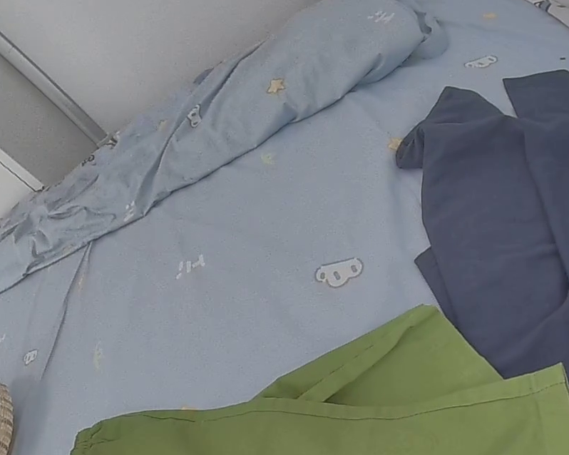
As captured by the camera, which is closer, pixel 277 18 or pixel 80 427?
pixel 80 427

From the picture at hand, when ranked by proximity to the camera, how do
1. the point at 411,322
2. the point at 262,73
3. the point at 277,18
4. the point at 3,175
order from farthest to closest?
the point at 277,18, the point at 3,175, the point at 262,73, the point at 411,322

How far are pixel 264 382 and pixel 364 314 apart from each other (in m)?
0.121

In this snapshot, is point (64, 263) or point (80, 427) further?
point (64, 263)

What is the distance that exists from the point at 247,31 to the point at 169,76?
0.384m

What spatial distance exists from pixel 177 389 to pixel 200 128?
20.06 inches

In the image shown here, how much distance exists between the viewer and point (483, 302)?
0.321m

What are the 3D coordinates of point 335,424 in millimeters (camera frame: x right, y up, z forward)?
(48, -150, 272)

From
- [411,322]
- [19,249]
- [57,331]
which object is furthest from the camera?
[19,249]

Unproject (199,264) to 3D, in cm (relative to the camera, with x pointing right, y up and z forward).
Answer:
(-12.1, -5.2, 52.8)

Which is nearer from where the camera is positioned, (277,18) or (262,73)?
(262,73)

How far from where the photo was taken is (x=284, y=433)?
27.2 cm

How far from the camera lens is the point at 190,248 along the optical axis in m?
0.566

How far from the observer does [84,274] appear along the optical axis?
67.6 centimetres

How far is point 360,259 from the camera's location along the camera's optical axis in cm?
41.6

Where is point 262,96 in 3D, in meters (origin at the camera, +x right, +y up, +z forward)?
(-0.031, 0.234, 0.684)

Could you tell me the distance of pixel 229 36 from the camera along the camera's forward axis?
1.528 m

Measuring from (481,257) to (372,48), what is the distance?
1.381 ft

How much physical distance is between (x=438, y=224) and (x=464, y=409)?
0.660ft

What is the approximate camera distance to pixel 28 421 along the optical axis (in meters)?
0.442

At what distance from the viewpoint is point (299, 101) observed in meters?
0.659

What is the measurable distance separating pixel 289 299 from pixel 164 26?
146.3 centimetres

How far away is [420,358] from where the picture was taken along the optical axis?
0.297 metres
